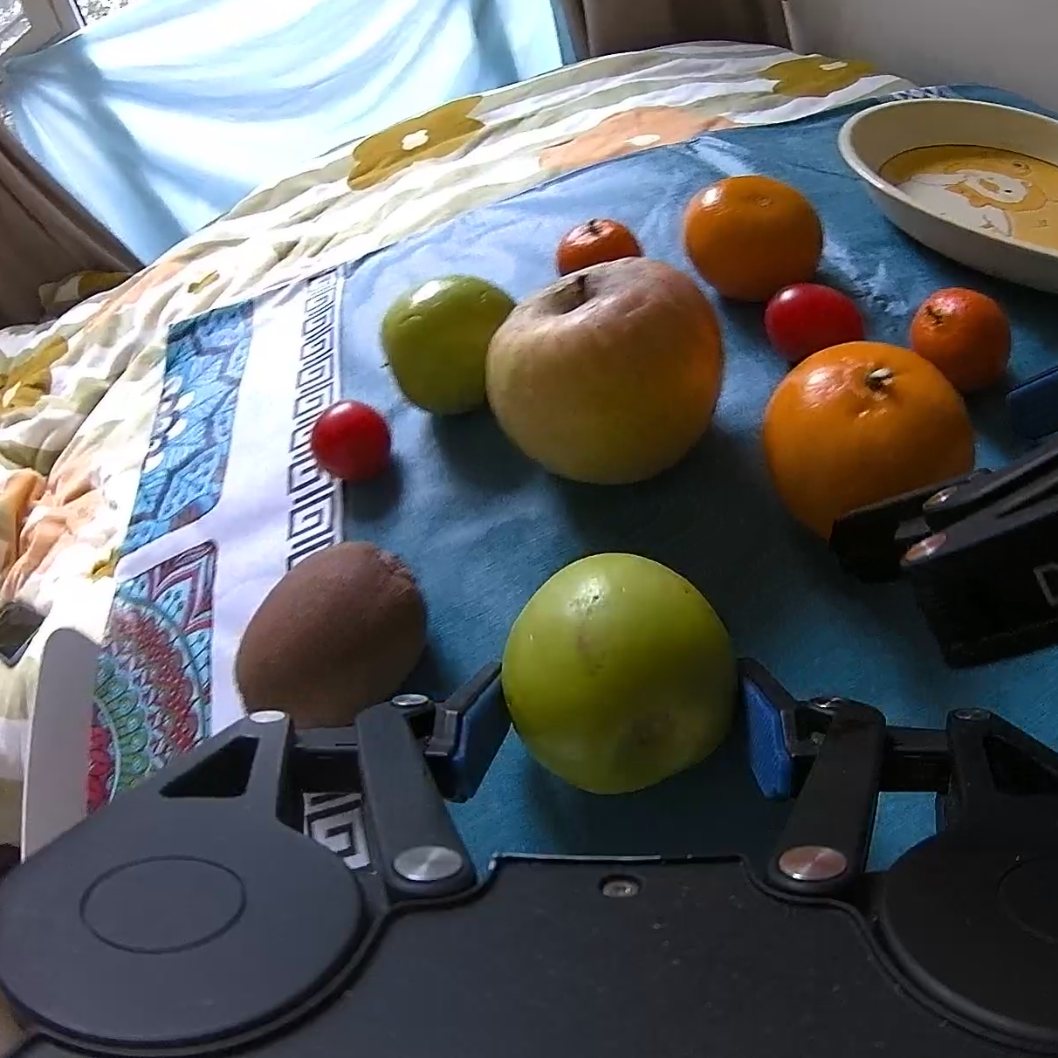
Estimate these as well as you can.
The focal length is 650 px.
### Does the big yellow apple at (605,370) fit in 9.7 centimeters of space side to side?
Yes.

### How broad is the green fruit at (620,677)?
4.7 centimeters.

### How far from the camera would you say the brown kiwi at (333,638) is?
16.3 centimeters.

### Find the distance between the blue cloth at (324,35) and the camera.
104.7 centimeters.

